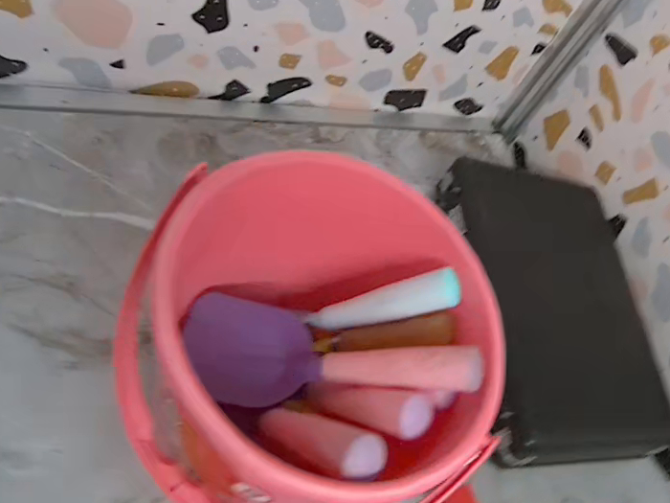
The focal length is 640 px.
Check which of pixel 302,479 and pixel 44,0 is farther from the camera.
Pixel 44,0
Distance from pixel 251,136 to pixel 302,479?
40 cm
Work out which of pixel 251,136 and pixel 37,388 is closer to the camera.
Pixel 37,388
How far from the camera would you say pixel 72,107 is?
61 cm
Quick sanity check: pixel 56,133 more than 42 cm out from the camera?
Yep
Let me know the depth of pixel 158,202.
59 cm
